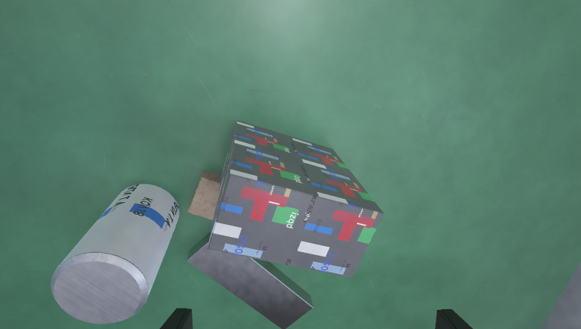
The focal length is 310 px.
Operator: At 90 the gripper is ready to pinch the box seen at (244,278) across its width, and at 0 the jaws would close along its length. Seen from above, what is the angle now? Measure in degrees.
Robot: 48°
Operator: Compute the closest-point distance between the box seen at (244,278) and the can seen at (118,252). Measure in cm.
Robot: 3.3 cm
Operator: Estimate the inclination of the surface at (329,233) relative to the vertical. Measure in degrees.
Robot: 90°
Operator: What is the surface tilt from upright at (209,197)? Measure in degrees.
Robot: 90°
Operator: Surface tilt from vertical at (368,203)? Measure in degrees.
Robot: 0°
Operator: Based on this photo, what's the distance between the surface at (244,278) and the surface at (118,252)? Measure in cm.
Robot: 17.0 cm
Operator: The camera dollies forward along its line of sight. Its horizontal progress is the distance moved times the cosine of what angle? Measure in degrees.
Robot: 67°
